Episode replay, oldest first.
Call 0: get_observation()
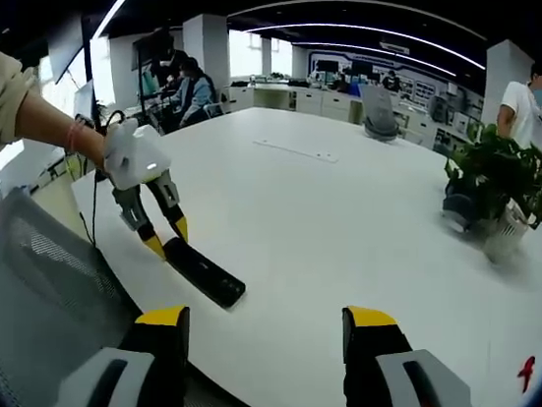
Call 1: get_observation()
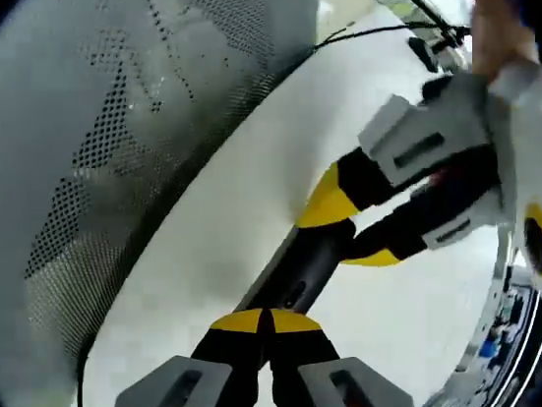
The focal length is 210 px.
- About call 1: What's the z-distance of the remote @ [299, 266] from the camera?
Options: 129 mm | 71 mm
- 129 mm
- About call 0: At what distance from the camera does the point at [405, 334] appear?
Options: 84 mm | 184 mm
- 184 mm
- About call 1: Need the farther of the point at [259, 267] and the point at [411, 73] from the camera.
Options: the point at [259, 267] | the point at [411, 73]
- the point at [411, 73]
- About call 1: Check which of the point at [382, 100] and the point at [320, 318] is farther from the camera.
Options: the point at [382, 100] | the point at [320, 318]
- the point at [382, 100]
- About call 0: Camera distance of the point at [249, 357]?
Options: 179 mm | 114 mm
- 179 mm
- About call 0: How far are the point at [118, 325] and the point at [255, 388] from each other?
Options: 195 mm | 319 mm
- 195 mm
